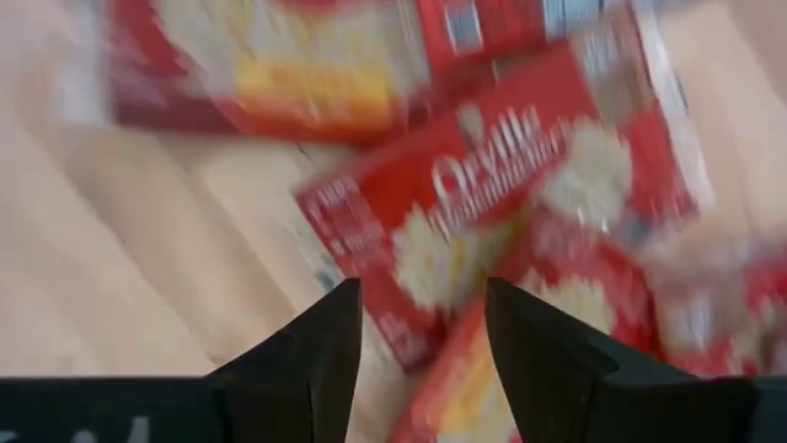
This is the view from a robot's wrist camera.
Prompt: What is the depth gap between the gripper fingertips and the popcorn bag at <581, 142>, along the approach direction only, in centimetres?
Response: About 8.1 centimetres.

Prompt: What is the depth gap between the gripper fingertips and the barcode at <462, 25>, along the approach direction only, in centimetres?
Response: About 10.0 centimetres.

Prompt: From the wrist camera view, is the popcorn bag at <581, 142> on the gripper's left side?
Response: No.

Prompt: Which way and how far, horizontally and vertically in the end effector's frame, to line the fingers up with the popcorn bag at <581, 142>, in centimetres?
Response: Move the gripper 7.3 centimetres right and 2.8 centimetres up.

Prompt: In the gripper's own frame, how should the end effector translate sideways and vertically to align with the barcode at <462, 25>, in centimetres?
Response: The in-plane displacement from the gripper axis to the barcode at <462, 25> amounts to 2.2 centimetres right and 7.6 centimetres up.

